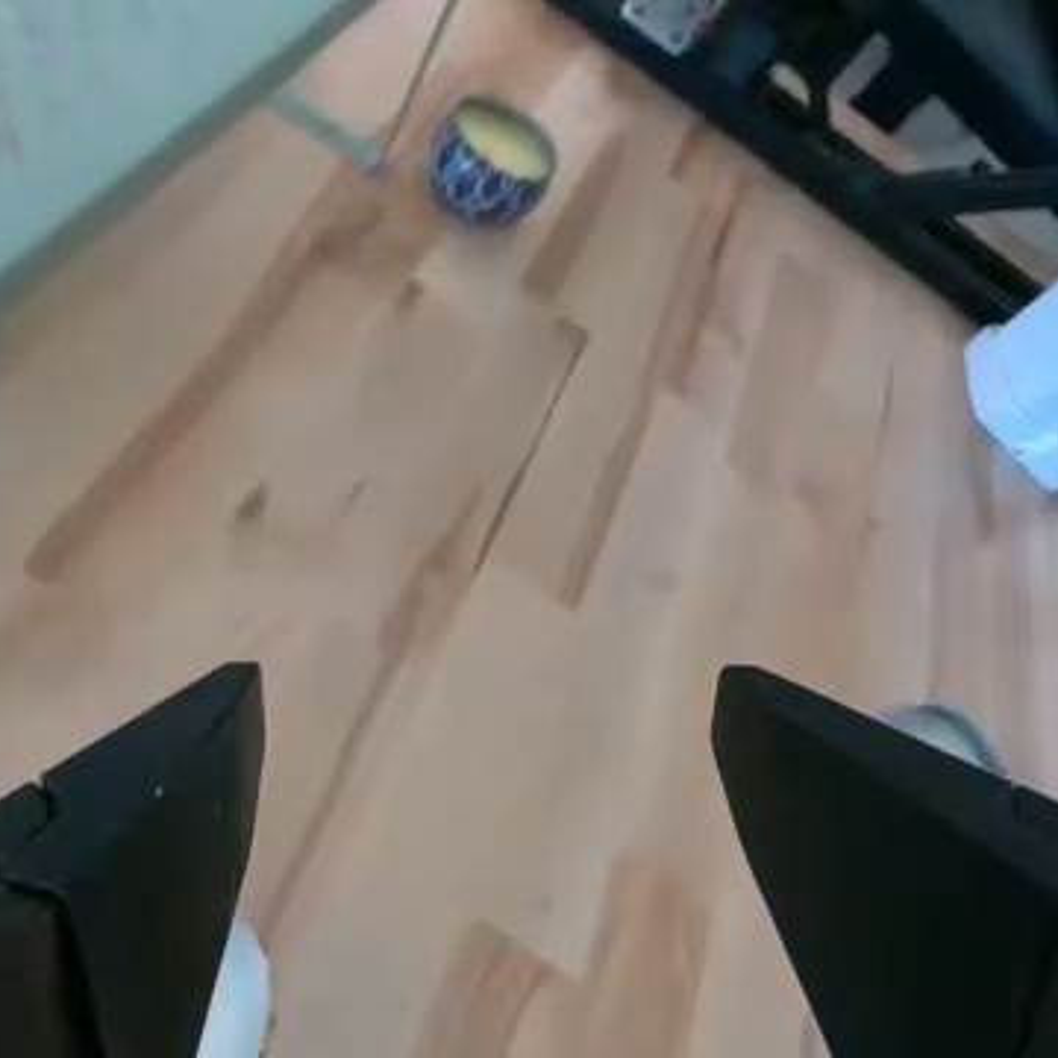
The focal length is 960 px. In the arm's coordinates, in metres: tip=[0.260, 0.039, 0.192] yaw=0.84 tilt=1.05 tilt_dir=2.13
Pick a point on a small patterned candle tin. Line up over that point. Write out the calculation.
Small patterned candle tin: pixel (495, 151)
Going straight down, the gripper lands at: (139, 1006)
Gap right in the image: about 0.095 m
Gap up in the image: about 0.370 m
Image right, in the arm's axes = (cos(yaw), sin(yaw)) = (cos(0.84), sin(0.84)) = (0.667, 0.745)
Image up, in the arm's axes = (-sin(yaw), cos(yaw)) = (-0.745, 0.667)
Move = gap right * image right + gap up * image up = 0.095 * (0.667, 0.745) + 0.370 * (-0.745, 0.667) = (-0.212, 0.318) m
Target = tip + move = (0.260, 0.039) + (-0.212, 0.318) = (0.048, 0.357) m
Distance to move = sqrt((-0.212)^2 + 0.318^2) = 0.382 m
Lined up already (within 0.02 m)? 0.382 >= 0.02, so no
